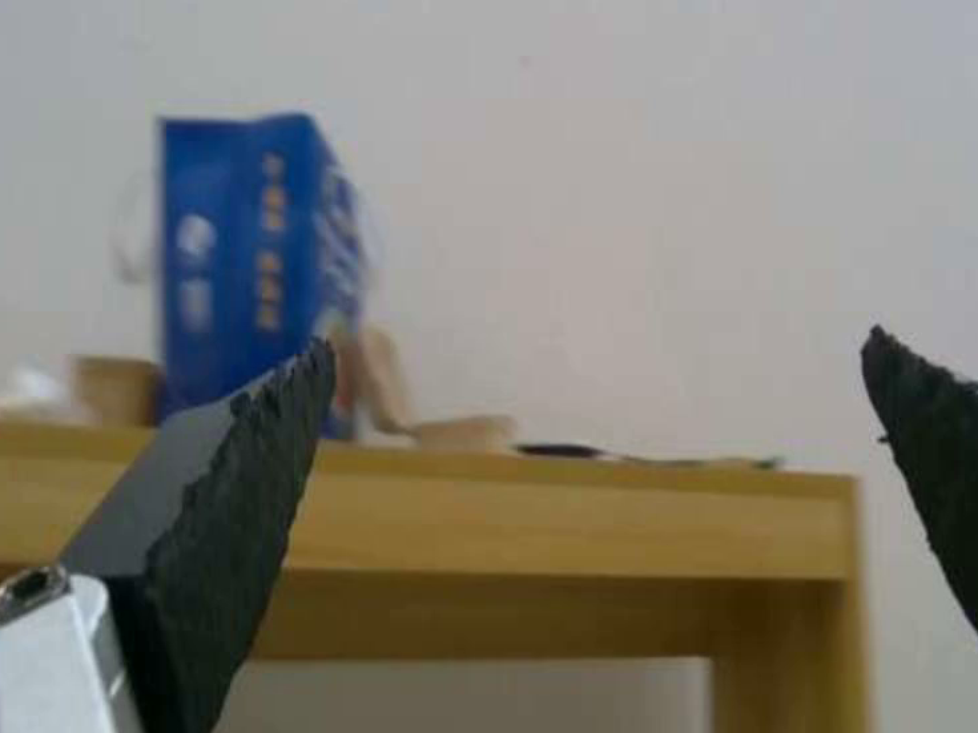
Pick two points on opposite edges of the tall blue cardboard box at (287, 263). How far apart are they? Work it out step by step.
Real span ~ 23.8 cm
Opposite edges: (158, 265), (362, 263)
Span in the image = sqrt((362 - 158)**2 + (265 - 263)**2) = 204 px
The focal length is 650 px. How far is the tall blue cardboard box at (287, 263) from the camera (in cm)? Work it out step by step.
Distance = focal length * real span / span in the image = 650 * 23.8 / 204 = 75.8 cm
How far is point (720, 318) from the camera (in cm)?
120.7
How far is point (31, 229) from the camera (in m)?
0.990
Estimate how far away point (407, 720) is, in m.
0.983
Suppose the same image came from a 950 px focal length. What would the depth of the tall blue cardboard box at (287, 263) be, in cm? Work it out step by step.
Distance = focal length * real span / span in the image = 950 * 23.8 / 204 = 110.8 cm
